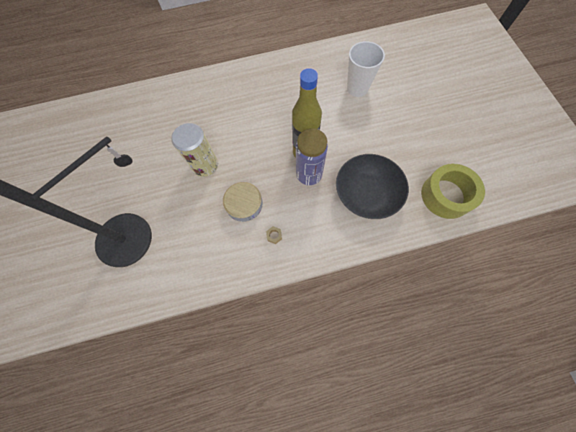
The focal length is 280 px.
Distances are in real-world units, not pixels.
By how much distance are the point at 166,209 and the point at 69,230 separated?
0.221 metres

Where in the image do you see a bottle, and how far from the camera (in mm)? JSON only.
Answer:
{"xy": [306, 106], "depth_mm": 513}

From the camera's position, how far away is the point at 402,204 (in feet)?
1.929

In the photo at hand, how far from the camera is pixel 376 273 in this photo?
1.266 meters

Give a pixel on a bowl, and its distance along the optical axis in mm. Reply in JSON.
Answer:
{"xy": [372, 186], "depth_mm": 644}

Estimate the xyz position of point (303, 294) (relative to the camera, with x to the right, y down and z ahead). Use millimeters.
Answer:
(69, 347, 1246)

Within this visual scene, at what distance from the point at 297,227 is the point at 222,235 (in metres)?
0.168

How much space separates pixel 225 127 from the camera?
713mm

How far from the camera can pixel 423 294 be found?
123.1 centimetres

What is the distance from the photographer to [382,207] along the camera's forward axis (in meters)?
0.623

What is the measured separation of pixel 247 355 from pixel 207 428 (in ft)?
0.969

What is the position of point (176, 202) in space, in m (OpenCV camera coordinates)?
(-0.259, -0.031, 0.649)

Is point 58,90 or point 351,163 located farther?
point 58,90

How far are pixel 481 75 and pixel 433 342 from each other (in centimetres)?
99.8

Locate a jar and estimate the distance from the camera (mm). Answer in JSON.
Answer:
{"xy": [310, 156], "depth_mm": 533}

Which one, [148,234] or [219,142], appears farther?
[219,142]

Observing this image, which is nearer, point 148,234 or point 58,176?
point 58,176

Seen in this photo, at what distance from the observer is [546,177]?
64.4cm

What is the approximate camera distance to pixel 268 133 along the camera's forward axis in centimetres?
70.3

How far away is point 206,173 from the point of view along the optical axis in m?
0.652
